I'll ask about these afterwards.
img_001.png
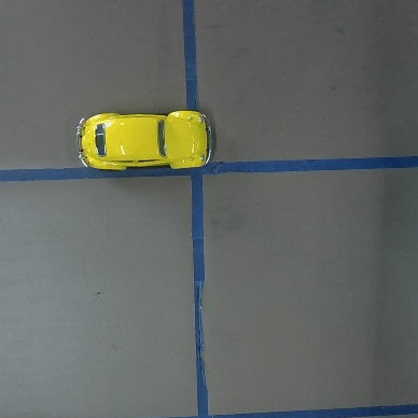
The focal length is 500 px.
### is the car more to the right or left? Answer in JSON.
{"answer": "left"}

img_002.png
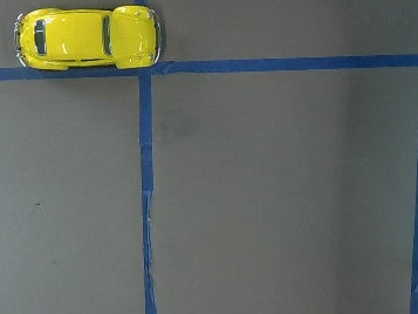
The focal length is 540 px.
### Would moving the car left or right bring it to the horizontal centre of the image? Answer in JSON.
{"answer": "right"}

